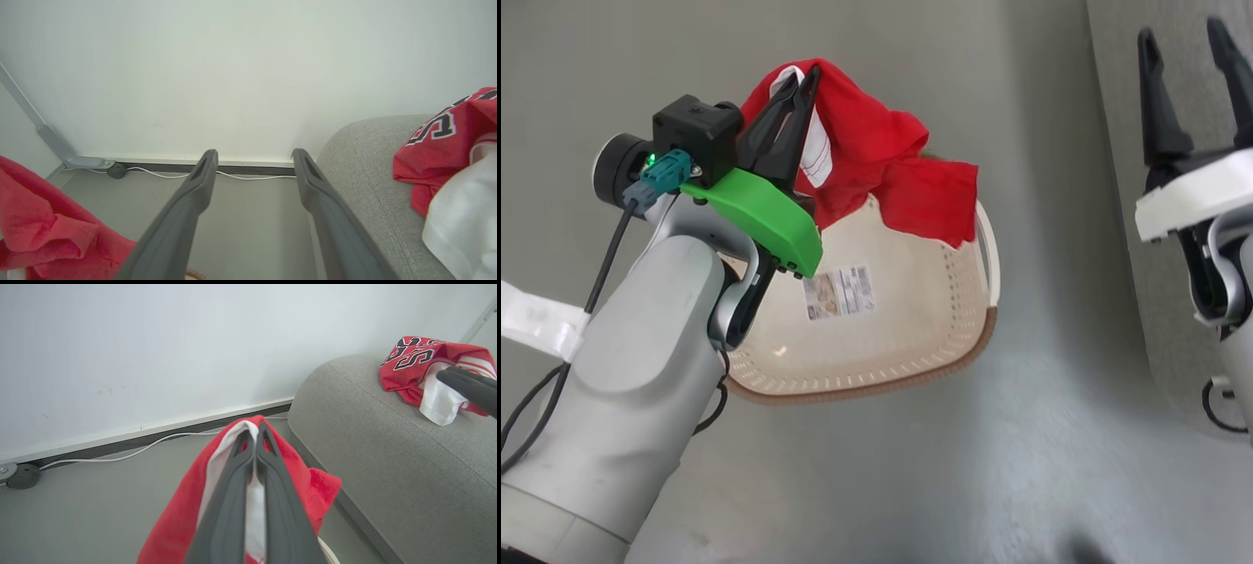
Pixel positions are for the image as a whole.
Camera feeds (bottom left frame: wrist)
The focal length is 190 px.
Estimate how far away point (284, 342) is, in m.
0.53
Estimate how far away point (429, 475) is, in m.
0.28
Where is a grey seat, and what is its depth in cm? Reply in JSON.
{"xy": [388, 447], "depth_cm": 32.4}
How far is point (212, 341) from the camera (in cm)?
42.8
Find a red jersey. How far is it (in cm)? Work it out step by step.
Location: (417, 359)
Edges: (430, 420), (443, 340)
Size in the image = sqrt((443 - 430)^2 + (420 - 340)^2) = 81 px
True size ≈ 12.4 cm
Depth = focal length * true size / size in the image = 190 * 12.4 / 81 = 29.1 cm
